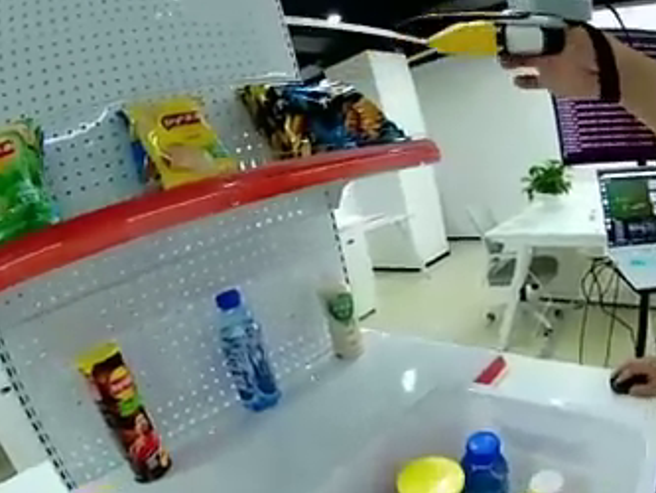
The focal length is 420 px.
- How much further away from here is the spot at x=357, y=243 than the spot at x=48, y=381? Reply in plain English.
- The camera's distance to the spot at x=357, y=243 is greater than its distance to the spot at x=48, y=381 by 126.0 inches.
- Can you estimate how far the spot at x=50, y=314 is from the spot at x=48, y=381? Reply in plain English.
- The 3D distance between the spot at x=48, y=381 and the spot at x=50, y=314 comes to 4.2 inches.
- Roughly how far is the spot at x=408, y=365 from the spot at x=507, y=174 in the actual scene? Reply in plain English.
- Measured in 3D, the distance from the spot at x=408, y=365 to the spot at x=507, y=174 is 177.0 inches.
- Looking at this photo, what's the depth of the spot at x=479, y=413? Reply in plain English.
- The spot at x=479, y=413 appears at a camera distance of 18.4 inches.
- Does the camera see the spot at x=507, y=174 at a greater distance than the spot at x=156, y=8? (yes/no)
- yes
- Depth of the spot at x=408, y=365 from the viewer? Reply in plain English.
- The spot at x=408, y=365 sits 28.1 inches from the camera.
